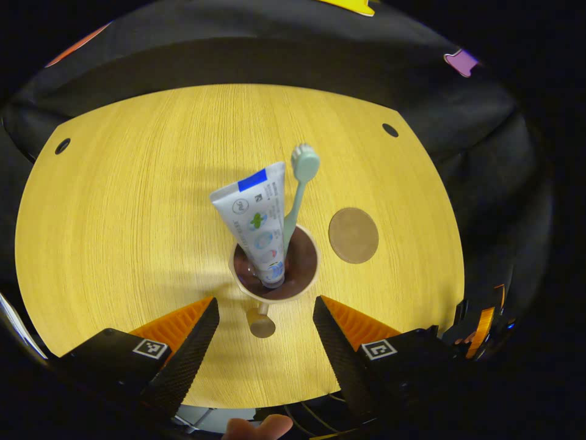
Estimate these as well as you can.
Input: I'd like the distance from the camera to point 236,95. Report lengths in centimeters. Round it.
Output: 36 cm
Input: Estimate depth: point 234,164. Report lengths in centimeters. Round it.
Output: 30 cm
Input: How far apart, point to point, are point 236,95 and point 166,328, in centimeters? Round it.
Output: 50 cm
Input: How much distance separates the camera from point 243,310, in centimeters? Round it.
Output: 24 cm
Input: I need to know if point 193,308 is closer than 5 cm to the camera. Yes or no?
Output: No
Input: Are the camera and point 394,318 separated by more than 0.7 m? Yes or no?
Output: No
